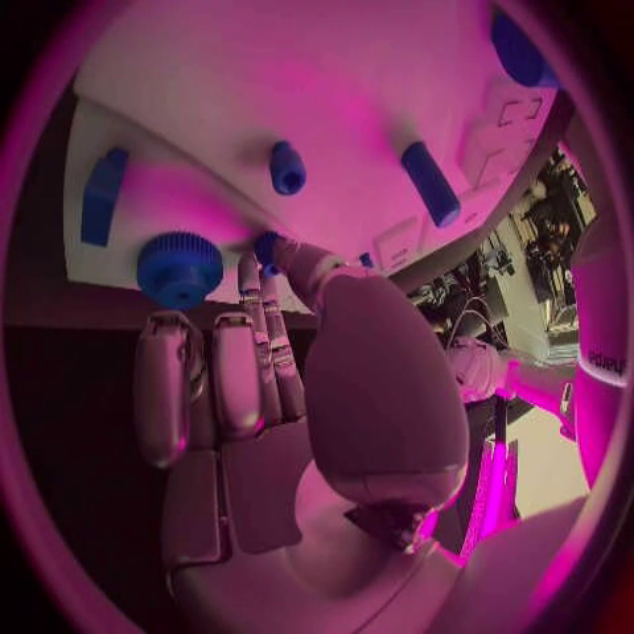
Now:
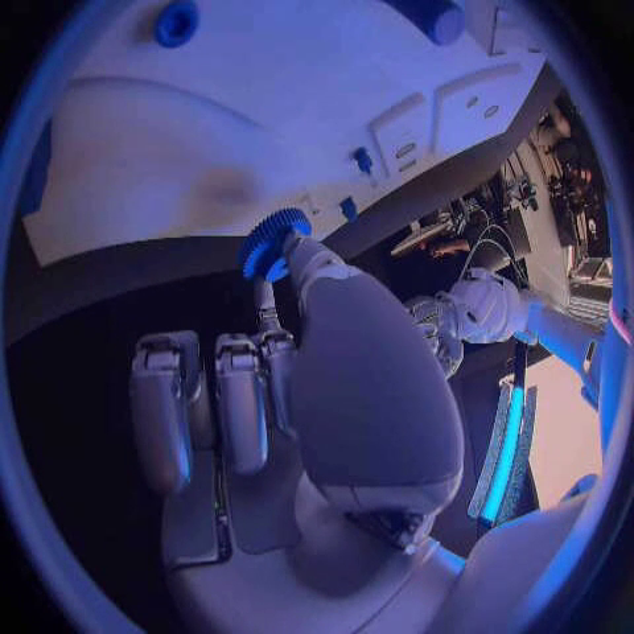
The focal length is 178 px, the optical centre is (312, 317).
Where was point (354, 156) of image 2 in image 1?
[360, 258]
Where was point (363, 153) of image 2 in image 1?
[367, 257]
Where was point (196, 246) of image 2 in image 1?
[215, 309]
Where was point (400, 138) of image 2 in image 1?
[397, 246]
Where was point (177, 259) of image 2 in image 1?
[195, 316]
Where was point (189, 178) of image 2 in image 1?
[234, 262]
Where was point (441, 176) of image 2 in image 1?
[426, 264]
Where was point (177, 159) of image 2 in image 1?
[231, 246]
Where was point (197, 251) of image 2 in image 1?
[214, 313]
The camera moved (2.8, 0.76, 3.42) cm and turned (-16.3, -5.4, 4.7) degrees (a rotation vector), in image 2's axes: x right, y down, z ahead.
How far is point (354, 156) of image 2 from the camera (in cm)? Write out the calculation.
Match in image 1: (360, 258)
Lens distortion: too large to triangulate
Depth by eye ≈ 14.5 cm
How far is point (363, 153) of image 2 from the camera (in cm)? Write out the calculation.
Match in image 1: (367, 257)
Lens distortion: too large to triangulate
Depth by eye ≈ 13.9 cm
